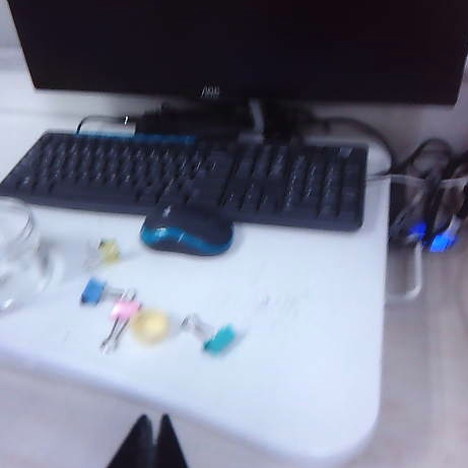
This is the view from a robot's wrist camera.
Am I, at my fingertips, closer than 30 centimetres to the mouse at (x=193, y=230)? Nope
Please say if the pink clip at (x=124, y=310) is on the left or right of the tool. Left
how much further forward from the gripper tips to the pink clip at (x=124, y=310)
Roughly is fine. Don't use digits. Twenty-six centimetres
